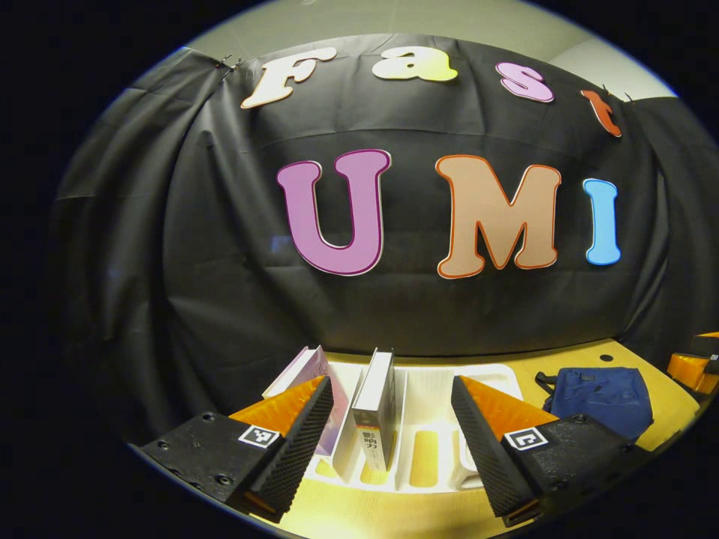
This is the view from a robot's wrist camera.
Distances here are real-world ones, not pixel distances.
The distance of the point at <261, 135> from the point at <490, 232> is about 64.4 cm.
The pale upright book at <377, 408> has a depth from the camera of 22.1 cm.
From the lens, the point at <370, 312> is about 59.1 cm away.
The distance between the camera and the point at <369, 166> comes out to 41.1 cm.
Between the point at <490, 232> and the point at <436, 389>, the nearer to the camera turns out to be the point at <436, 389>.
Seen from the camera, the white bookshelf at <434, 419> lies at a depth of 36.7 cm.
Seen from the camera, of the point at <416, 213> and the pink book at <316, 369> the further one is the point at <416, 213>.
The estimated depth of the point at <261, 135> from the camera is 51.4 cm.
